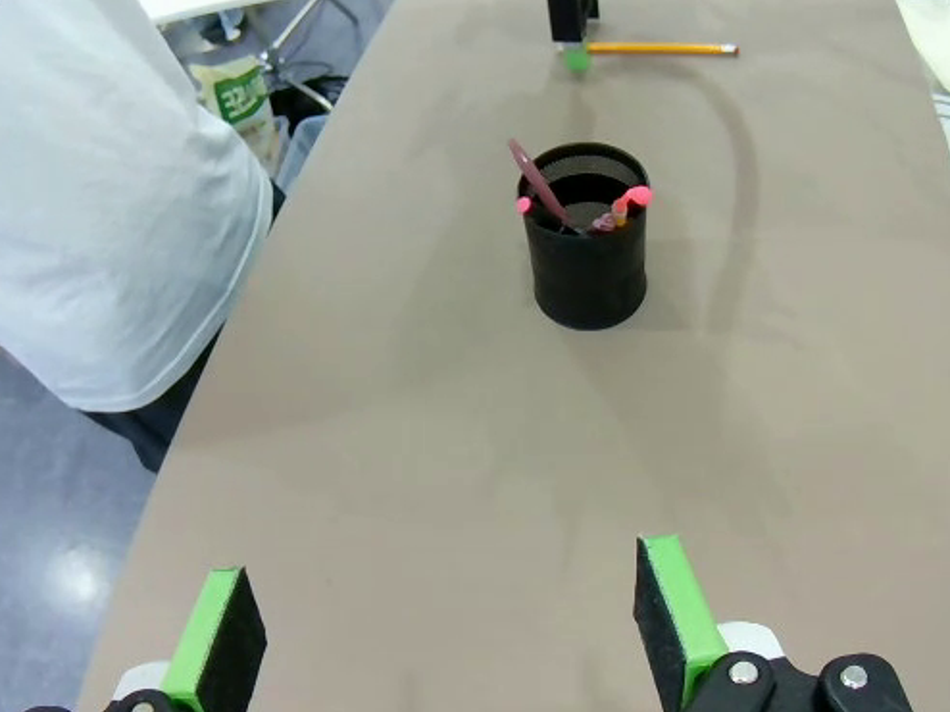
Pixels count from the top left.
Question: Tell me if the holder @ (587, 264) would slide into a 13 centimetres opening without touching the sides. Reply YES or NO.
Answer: YES

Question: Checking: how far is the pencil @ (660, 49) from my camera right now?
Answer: 61.2 centimetres

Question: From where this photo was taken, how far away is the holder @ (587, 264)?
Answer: 42.0 centimetres

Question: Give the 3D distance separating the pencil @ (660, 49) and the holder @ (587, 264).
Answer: 34.2 centimetres

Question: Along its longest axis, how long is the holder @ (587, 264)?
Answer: 12.8 centimetres

